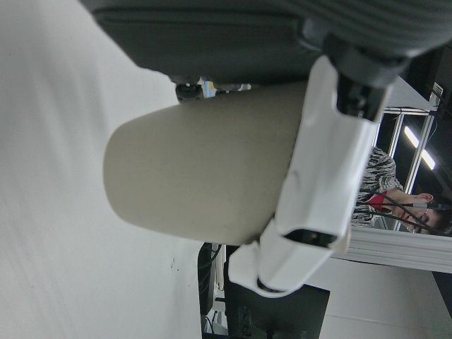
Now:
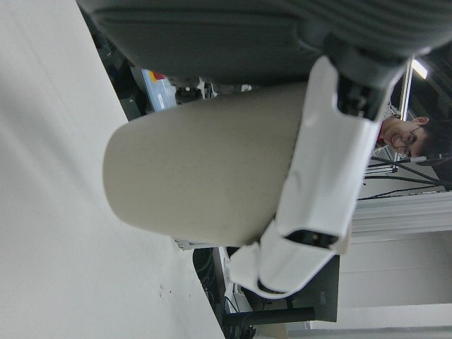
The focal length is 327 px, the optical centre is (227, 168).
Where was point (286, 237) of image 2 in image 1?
on the gripper
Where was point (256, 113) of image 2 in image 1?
moved
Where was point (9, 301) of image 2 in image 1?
[94, 195]
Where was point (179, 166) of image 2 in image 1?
moved
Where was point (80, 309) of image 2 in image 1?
[125, 235]
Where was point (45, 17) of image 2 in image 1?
hidden
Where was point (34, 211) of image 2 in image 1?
hidden
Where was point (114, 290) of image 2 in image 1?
[146, 237]
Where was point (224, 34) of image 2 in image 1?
on the gripper
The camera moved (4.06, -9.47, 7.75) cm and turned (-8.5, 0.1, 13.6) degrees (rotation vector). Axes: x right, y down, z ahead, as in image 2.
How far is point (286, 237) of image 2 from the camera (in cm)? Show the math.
In image 1: it moves with the camera, so can't triangulate
Estimated depth ≈ 9.3 cm
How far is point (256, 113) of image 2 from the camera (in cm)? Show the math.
In image 1: it moved, so can't triangulate
Estimated depth ≈ 11.1 cm
